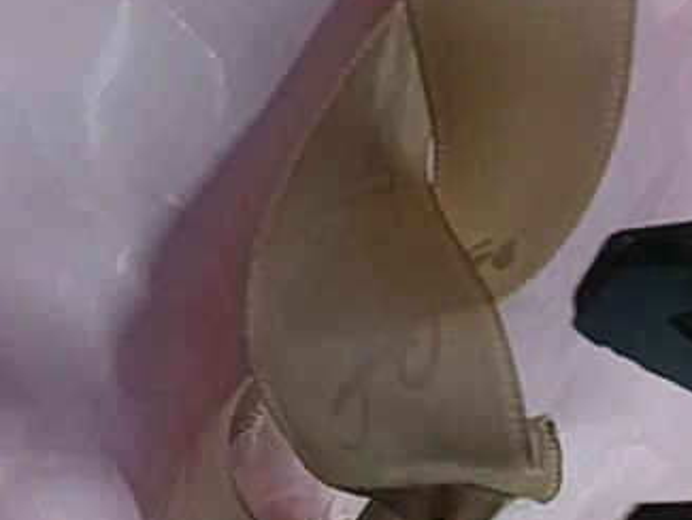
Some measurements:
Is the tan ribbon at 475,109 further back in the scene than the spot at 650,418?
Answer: nope
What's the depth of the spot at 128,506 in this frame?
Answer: 8.5 cm
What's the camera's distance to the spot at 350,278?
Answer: 7.9 cm
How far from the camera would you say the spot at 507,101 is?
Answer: 7.8 cm
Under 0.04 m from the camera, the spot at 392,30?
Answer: nope
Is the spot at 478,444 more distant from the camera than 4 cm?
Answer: yep
